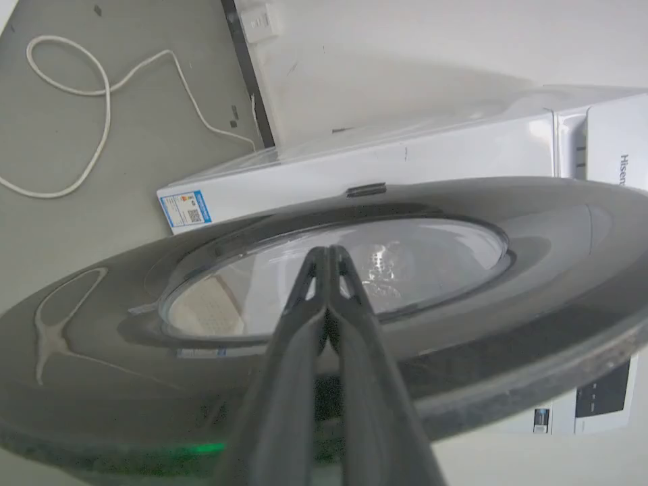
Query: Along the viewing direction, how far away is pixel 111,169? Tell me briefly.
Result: About 62.8 cm from the camera.
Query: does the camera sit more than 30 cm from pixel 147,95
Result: Yes.
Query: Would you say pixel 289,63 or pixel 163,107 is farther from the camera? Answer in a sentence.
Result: Pixel 289,63 is the more distant one.
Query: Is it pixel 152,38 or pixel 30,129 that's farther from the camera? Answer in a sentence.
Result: My answer is pixel 152,38.
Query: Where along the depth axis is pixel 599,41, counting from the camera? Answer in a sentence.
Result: It's about 77.9 cm away.
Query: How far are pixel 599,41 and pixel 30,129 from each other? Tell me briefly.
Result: Somewhere around 124.8 cm.
